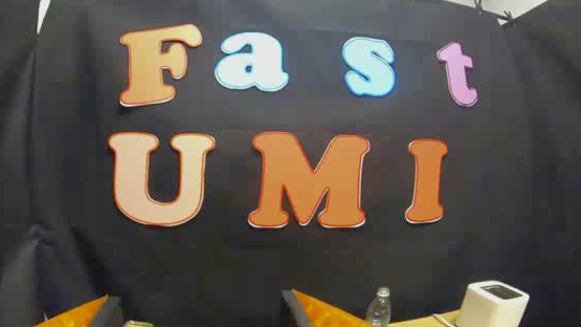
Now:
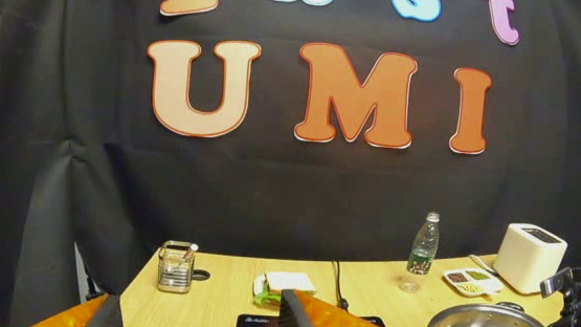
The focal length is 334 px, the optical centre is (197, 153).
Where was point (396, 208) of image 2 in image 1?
[350, 282]
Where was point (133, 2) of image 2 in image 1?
[96, 88]
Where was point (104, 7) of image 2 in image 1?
[68, 94]
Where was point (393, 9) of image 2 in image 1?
[346, 88]
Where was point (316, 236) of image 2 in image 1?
[271, 313]
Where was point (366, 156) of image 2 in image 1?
[320, 237]
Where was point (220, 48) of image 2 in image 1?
[176, 141]
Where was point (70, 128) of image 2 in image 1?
[37, 213]
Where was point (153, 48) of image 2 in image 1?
[113, 140]
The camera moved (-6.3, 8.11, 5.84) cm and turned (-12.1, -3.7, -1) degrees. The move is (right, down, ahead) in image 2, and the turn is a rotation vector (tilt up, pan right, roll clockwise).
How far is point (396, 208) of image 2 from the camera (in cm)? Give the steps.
In image 1: (350, 282)
Lens distortion: too large to triangulate
Depth ≈ 87.5 cm
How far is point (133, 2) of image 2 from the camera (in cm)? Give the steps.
In image 1: (96, 88)
Lens distortion: too large to triangulate
Depth ≈ 97.9 cm
